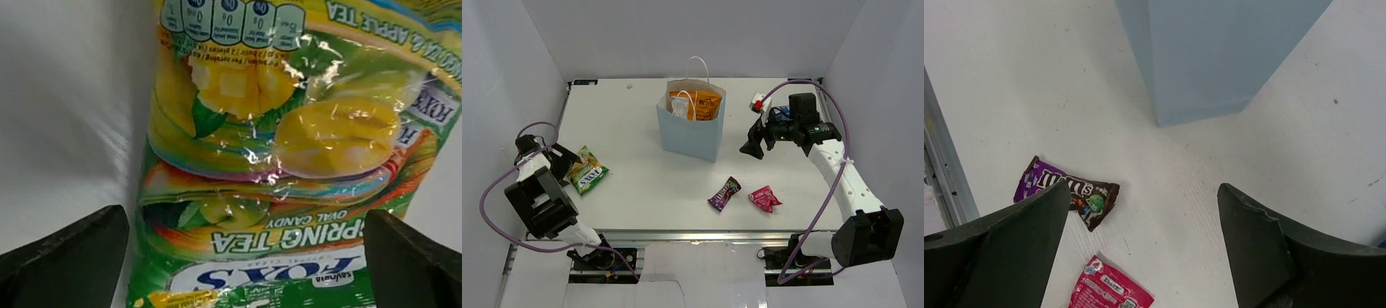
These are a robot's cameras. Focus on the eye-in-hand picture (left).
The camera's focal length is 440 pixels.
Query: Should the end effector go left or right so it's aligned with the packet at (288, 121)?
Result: Right.
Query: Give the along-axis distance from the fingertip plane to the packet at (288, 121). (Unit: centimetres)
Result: Roughly 1.5cm.
